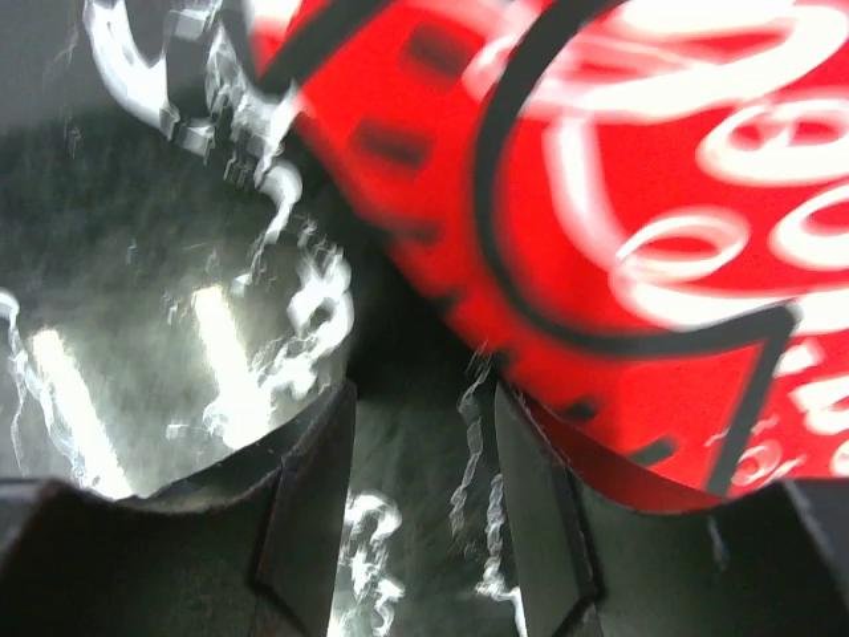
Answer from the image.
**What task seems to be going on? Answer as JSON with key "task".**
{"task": "handling a red printed item"}

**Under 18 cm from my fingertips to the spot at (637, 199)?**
Yep

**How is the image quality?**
The image is somewhat blurry, with bright light reflections at the left.

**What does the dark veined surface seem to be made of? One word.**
Marble

